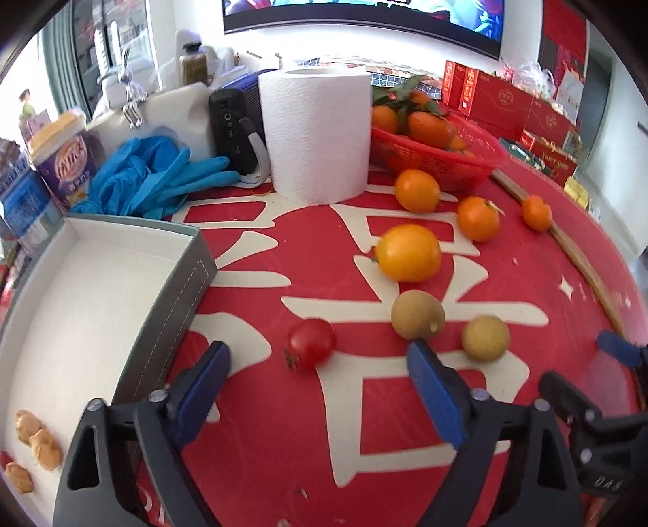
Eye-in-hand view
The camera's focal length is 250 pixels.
Query: Suppose a robot must pull the shallow grey box at (174, 308), not push it, so it ends up further off-centre in the image. Which side of the shallow grey box at (174, 308) should the gripper hold, left or right?
Result: left
Query: If you stood in front of the camera facing into its lens, which hand would be on the side of the red basket at (446, 162): left or right?
Result: left
